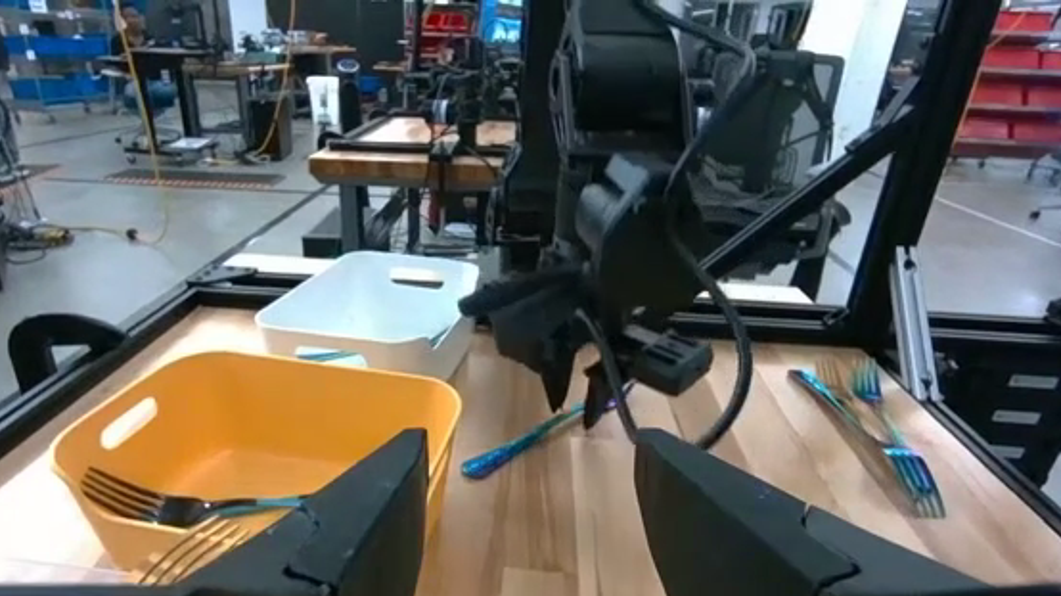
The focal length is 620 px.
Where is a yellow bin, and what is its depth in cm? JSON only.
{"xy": [238, 424], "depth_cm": 44.4}
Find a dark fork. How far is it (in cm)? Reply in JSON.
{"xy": [131, 501], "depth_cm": 36.8}
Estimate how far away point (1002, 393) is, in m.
0.648
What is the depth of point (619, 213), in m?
0.313
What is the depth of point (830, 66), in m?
2.323
